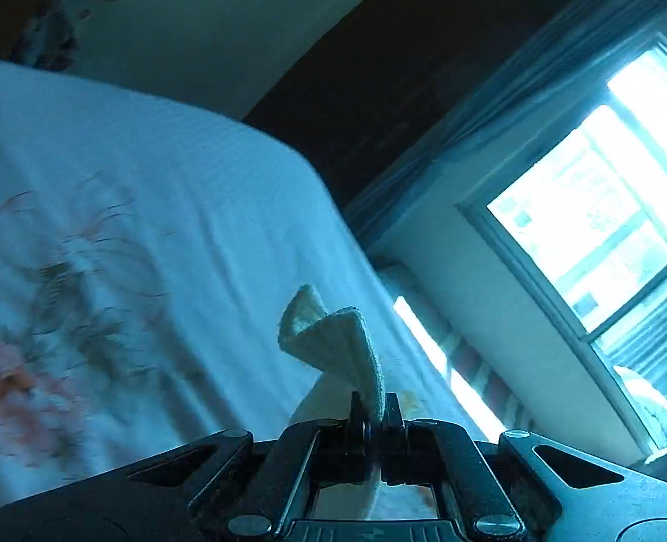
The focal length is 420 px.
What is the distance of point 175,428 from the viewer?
0.149 meters

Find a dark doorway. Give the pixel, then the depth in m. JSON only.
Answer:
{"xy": [431, 52], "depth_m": 1.839}

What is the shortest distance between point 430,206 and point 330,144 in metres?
0.591

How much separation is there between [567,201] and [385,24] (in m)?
1.275

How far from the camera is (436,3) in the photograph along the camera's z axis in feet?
5.968

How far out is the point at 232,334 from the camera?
0.213 m

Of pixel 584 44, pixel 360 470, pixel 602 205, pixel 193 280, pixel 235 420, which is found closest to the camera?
pixel 360 470

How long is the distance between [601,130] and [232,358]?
207.4 cm

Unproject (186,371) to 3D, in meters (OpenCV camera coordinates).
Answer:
(-0.064, 0.042, 0.172)

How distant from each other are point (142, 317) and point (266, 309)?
91 mm

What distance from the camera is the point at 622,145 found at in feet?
5.255

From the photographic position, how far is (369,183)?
1.920 m

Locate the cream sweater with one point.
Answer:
[340,347]

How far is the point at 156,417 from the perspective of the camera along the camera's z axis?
146mm

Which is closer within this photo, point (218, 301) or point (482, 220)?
point (218, 301)

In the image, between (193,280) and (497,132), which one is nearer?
(193,280)

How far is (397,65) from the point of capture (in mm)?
1913

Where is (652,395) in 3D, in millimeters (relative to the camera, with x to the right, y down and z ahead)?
(1545, 586, 1571)

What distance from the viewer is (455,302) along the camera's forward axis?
185.2cm
